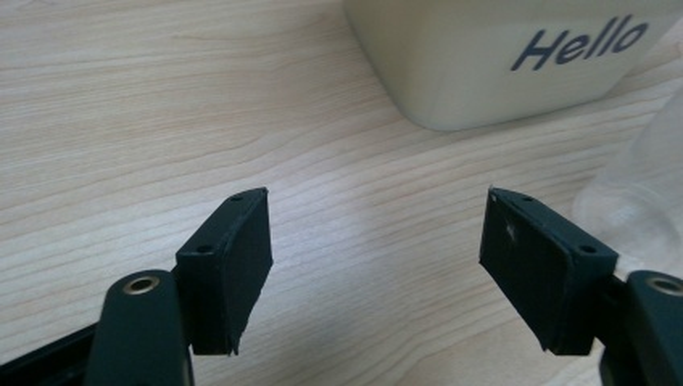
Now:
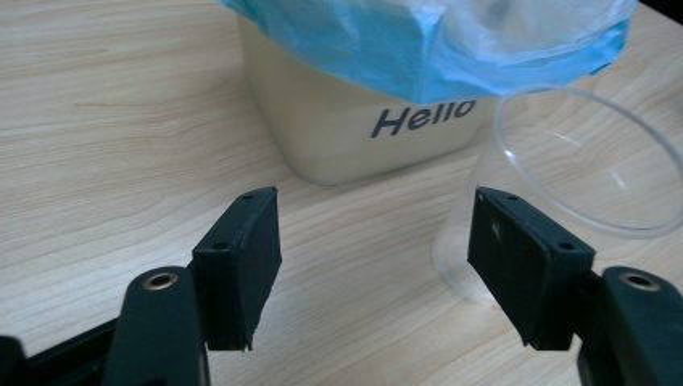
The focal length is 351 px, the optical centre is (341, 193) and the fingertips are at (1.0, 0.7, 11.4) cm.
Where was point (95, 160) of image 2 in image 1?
[194, 92]
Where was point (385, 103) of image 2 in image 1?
[544, 20]
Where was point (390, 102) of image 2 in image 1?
[551, 18]
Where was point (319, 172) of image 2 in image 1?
[437, 115]
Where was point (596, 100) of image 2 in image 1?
out of view
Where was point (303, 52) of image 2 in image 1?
out of view
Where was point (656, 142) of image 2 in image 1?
out of view
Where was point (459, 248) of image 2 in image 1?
[607, 212]
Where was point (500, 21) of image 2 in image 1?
out of view
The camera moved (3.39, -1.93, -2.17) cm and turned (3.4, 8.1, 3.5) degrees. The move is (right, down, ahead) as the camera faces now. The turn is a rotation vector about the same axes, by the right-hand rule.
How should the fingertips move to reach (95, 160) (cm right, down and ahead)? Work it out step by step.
Match in image 1: (194, 92)
Lens distortion: small
Corrected for the turn = (194, 92) rotated by (-3.4, -8.1, -3.5) degrees = (129, 119)
Disparity in y = 119 - 160 = -41 px
Pixels from centre = 119 - 193 = -74 px
Depth = (focal length · move down - pixels from centre · move ahead) / disparity = (351 · (-1.93) - (-74) · (-2.17)) / (-41) = (-677.43 - 160.58) / (-41) = -838.01 / (-41) = 20.4 cm
Right of the camera ≈ -14.5 cm
Down from the camera ≈ -2.0 cm
Offset = (right, down, depth) - fingertips = (-14.5, -2.0, 20.4) - (1.0, 0.7, 11.4) = (-15.5, -2.7, 9.0) cm
Between the fingers? no
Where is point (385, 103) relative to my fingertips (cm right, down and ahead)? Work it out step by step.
Match in image 1: (544, 20)
Lens distortion: small
Corrected for the turn = (544, 20) rotated by (-3.4, -8.1, -3.5) degrees = (469, 46)
Disparity in x = 469 - 385 = 84 px
Pixels from centre = 469 - 341 = 128 px
Depth = (focal length · move right - pixels from centre · move ahead) / disparity = (351 · 3.39 - 128 · (-2.17)) / 84 = (1189.89 - (-277.76)) / 84 = 1467.65 / 84 = 17.5 cm
Right of the camera = (x - centre x) · depth / focal length = (385 - 341) · 17.5 / 351 = 2.2 cm
Down from the camera = (y - centre y) · depth / focal length = (103 - 193) · 17.5 / 351 = -4.5 cm
Offset = (right, down, depth) - fingertips = (2.2, -4.5, 17.5) - (1.0, 0.7, 11.4) = (1.2, -5.2, 6.1) cm
Between the fingers? no
